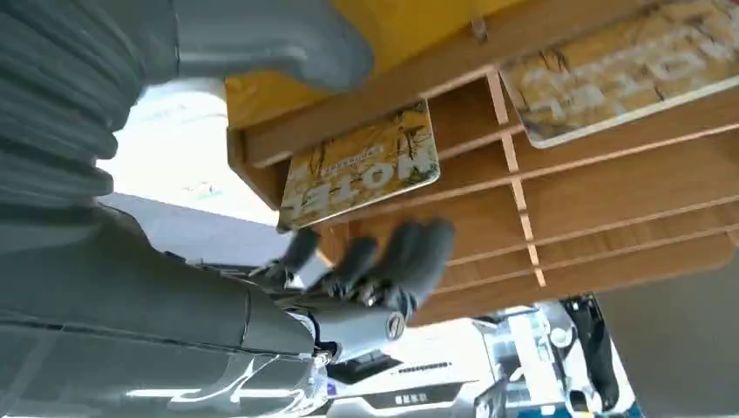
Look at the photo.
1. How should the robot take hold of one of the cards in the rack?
Pinch it gently by its exposed edges.
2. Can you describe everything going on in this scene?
A dark grey robotic hand with black fingertips reaches toward a wooden rack divided into slots. Two yellowish-brown cards printed with the word HOTEL stick out of the rack, which appears tilted from this camera angle. Behind it there is a bright area and some white and black equipment.
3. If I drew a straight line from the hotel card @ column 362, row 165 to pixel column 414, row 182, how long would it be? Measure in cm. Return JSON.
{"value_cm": 2.4}
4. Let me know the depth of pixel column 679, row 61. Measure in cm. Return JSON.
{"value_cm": 9.1}
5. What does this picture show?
A grey robotic hand is next to a wooden slotted rack holding cards marked HOTEL.
